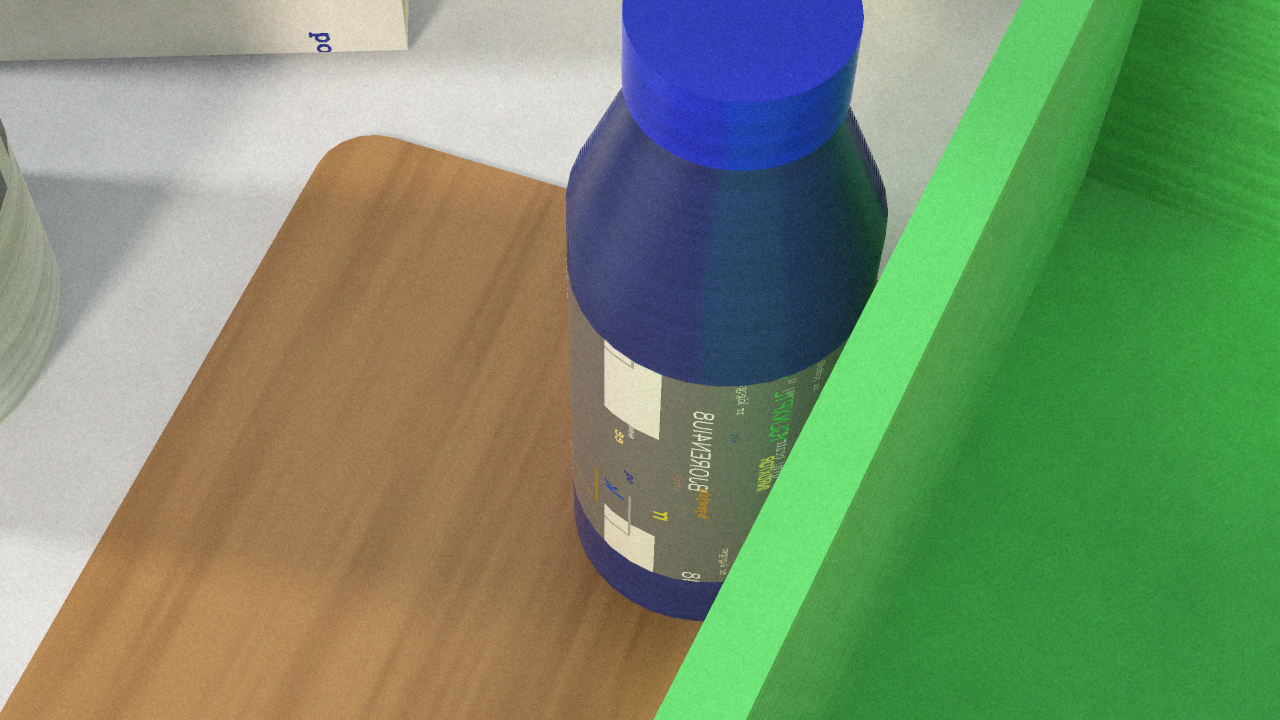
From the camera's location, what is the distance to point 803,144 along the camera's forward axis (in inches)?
9.54

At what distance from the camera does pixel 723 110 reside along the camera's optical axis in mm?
234

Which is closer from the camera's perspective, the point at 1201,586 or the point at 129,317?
the point at 1201,586

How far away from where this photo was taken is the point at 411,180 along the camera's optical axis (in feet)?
1.266

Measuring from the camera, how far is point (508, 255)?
0.376 meters

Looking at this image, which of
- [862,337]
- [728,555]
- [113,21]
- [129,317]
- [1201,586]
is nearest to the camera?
[862,337]

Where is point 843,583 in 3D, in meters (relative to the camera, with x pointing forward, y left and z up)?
(0.239, -0.025, -0.027)

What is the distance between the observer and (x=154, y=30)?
1.301ft

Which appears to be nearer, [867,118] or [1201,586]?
[1201,586]

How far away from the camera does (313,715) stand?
0.324 m

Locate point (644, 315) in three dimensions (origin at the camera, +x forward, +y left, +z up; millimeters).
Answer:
(262, -1, 6)

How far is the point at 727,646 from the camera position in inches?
7.91

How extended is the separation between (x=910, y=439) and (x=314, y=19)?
19.6 cm

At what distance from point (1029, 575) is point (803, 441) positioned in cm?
13.5

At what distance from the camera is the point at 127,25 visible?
0.395 meters

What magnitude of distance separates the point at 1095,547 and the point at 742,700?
158 mm

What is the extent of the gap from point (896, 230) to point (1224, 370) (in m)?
0.068
